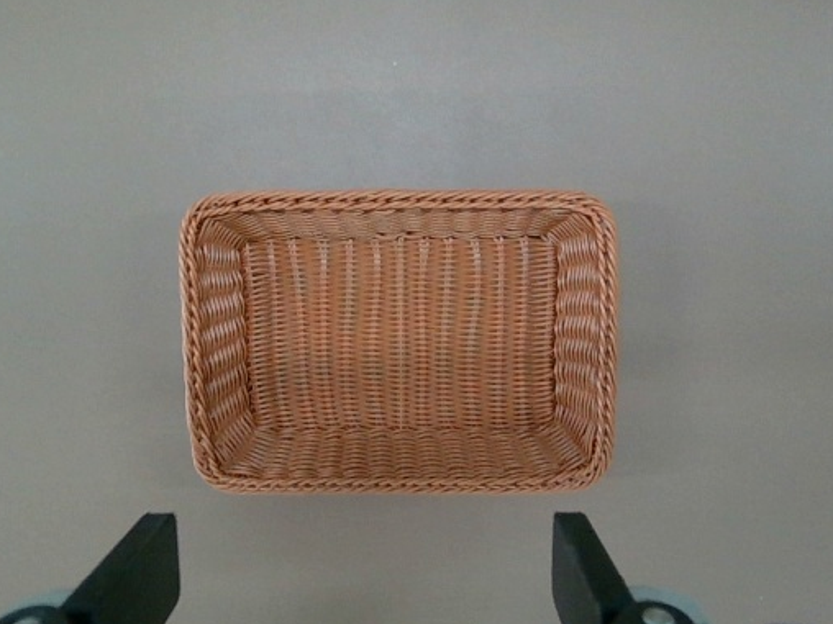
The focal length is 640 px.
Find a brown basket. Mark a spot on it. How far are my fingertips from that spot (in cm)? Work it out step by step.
Where the fingertips would meet: pixel (367, 527), depth ≈ 16.4 cm
Brown basket: pixel (407, 341), depth ≈ 56.1 cm
Ahead = object depth - fingertip depth = 56.1 - 16.4 = 39.7 cm
Right of the fingertips ≈ 1.1 cm
Down from the fingertips ≈ -1.4 cm
Straight-line distance = √(ahead² + right² + down²) = √(39.7² + 1.1² + (-1.4)²) = 39.7 cm
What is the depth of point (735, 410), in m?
0.57
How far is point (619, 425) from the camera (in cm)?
57.6
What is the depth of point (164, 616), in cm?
14.0
